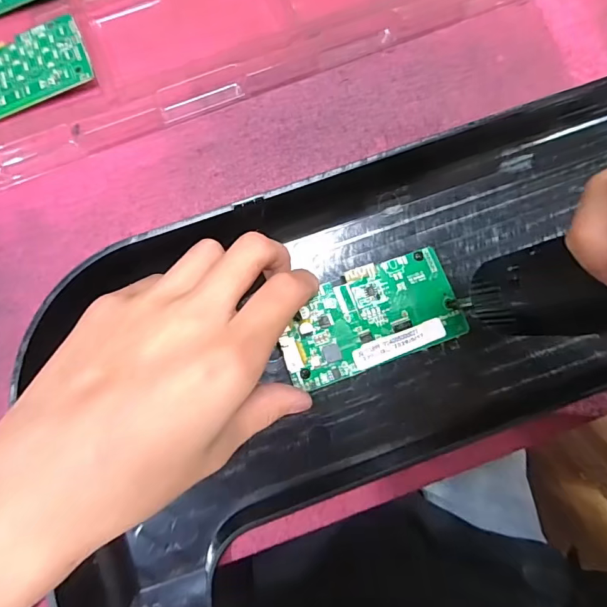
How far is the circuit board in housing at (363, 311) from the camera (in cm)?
22.5
